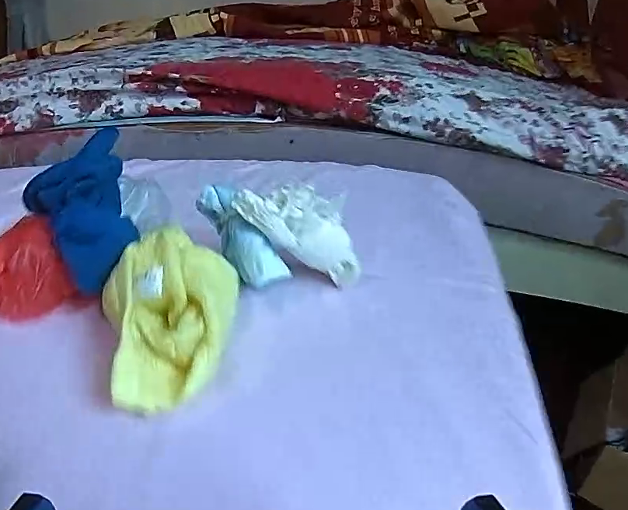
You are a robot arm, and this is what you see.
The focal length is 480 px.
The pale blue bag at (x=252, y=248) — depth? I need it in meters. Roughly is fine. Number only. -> 0.28
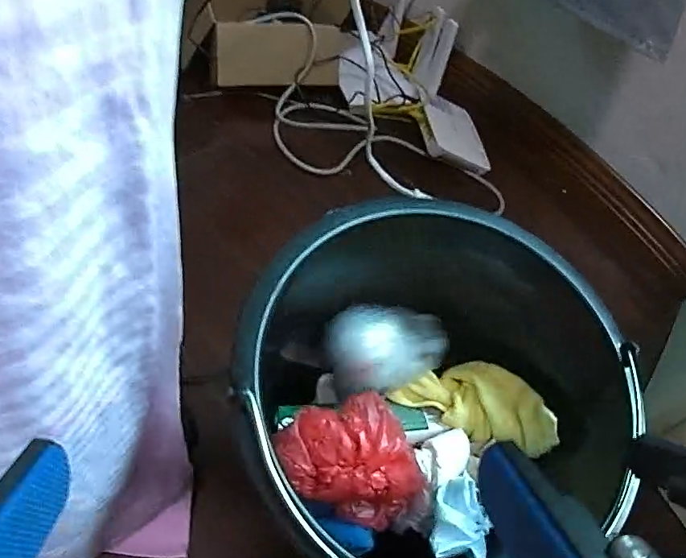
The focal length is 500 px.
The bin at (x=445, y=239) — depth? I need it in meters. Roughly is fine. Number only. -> 0.32
